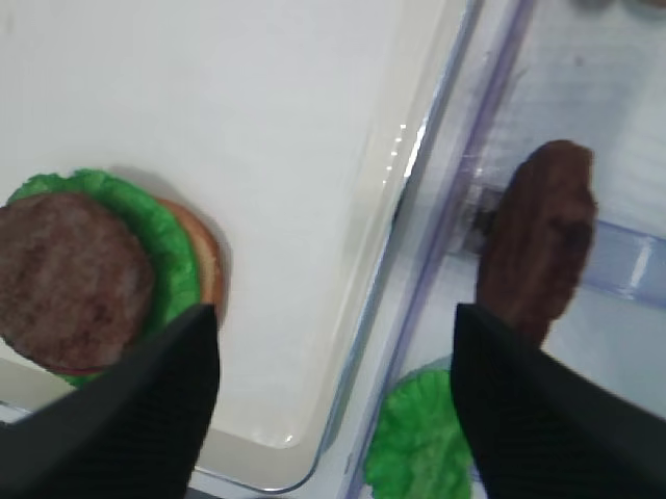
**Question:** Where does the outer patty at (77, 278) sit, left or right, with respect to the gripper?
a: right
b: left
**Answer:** b: left

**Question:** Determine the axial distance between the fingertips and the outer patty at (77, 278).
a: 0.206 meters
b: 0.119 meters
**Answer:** b: 0.119 meters

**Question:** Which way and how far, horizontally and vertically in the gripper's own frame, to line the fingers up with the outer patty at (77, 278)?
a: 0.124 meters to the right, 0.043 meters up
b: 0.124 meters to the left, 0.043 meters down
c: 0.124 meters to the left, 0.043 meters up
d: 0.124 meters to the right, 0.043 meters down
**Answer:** b: 0.124 meters to the left, 0.043 meters down

